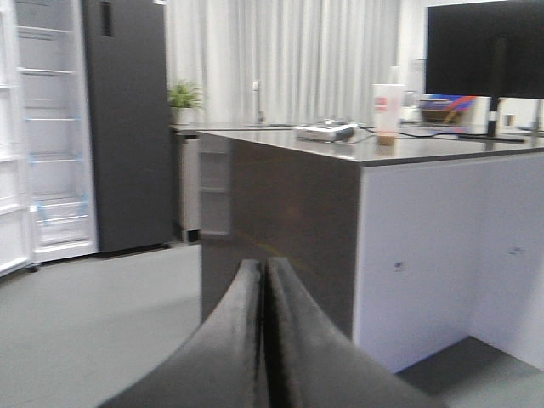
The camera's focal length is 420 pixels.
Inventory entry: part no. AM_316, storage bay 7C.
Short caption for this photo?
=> Kitchen-like room with a long counter
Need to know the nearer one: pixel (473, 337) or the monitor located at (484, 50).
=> the monitor located at (484, 50)
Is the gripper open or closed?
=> The gripper looks closed.
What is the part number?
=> The part number is AM_316.
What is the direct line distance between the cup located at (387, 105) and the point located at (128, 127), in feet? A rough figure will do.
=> 6 ft
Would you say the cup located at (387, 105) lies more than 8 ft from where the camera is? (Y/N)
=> N
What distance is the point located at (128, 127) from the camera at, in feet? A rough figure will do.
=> 9 ft
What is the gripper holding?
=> Nothing
